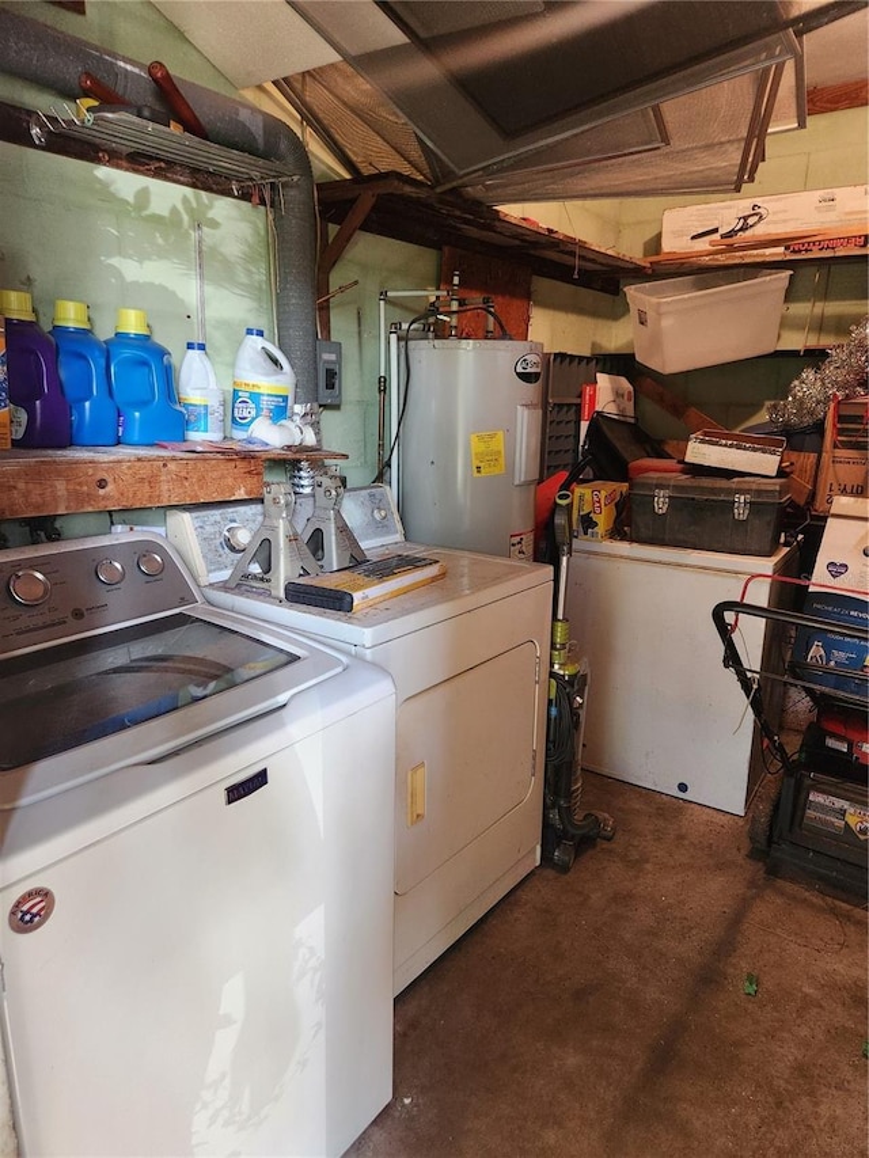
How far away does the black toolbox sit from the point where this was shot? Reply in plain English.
Depth: 2.52m.

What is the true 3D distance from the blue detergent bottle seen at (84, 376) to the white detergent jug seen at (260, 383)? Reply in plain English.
It's about 0.41m.

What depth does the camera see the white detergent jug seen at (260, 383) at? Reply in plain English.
It's about 2.02m away.

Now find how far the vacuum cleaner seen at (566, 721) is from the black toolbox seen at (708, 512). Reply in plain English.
0.80m

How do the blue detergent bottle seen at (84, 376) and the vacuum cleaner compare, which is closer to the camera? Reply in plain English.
The blue detergent bottle is the nearer one.

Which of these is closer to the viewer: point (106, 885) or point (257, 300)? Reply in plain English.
Point (106, 885) is nearer.

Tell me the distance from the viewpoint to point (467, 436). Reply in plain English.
Maybe 2.39m.

